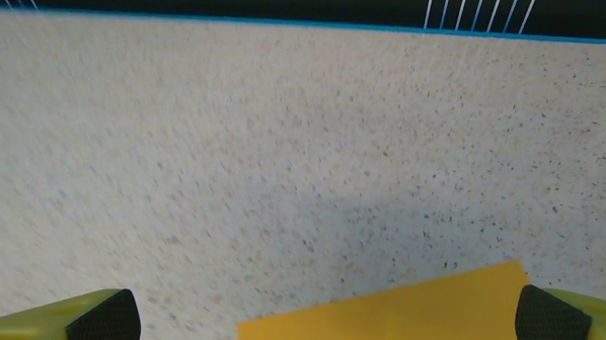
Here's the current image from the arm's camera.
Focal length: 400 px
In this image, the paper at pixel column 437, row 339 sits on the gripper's right.
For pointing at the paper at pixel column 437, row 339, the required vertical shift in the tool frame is down.
